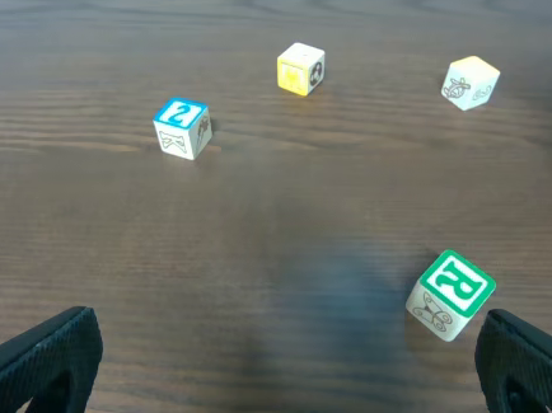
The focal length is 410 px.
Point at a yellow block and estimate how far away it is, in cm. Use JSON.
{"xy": [298, 73], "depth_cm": 34.4}
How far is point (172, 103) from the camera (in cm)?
29.8
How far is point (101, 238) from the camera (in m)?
0.259
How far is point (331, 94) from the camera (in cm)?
36.2
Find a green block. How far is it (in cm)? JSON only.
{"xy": [450, 292], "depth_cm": 20.3}
